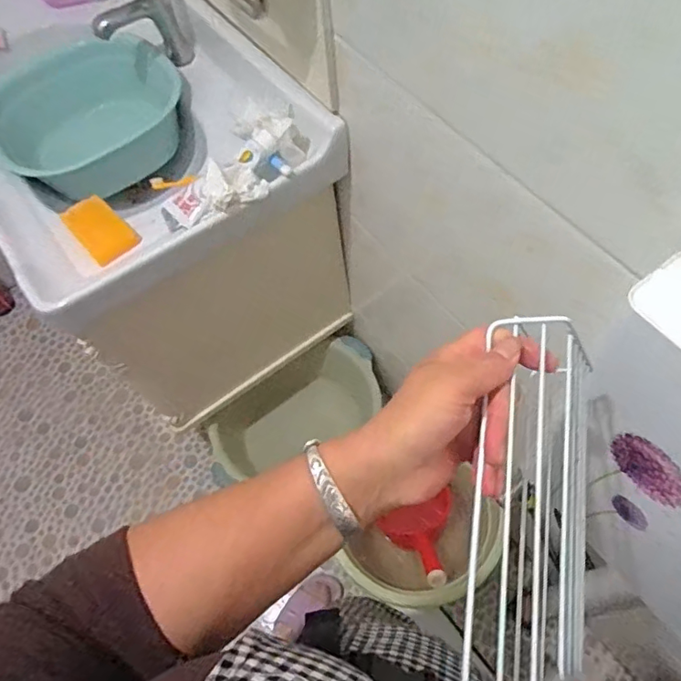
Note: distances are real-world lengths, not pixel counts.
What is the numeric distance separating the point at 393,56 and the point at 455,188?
0.163m

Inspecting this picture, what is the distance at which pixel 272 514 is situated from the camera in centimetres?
29.5

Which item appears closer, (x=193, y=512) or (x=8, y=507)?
(x=193, y=512)

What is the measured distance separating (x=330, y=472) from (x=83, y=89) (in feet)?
3.183

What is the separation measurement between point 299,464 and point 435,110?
1.564 feet

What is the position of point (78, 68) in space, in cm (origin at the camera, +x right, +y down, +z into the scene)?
(-43.9, -45.8, 99.0)

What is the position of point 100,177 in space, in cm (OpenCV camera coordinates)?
(-37.2, -25.4, 90.6)

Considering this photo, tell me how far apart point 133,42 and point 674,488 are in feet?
3.545

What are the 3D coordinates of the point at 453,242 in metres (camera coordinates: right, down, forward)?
(0.157, -0.133, 0.741)

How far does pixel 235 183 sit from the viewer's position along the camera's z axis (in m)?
0.734

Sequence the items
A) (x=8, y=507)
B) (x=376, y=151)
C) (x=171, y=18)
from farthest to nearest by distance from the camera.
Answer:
(x=8, y=507) → (x=171, y=18) → (x=376, y=151)

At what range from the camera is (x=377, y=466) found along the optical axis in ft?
0.970

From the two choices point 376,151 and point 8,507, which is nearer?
point 376,151

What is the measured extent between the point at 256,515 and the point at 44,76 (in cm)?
96.8

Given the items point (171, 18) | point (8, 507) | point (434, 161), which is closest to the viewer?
point (434, 161)

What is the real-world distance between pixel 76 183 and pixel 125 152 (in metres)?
0.089

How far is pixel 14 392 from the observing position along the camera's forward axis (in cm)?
141.3

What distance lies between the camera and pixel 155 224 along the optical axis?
812mm

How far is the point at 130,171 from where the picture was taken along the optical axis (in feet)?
3.066

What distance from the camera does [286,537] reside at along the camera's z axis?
0.972 ft

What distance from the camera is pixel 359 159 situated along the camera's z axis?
0.802m

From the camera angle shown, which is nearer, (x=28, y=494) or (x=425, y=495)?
(x=425, y=495)

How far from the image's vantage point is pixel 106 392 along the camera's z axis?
1.397 meters
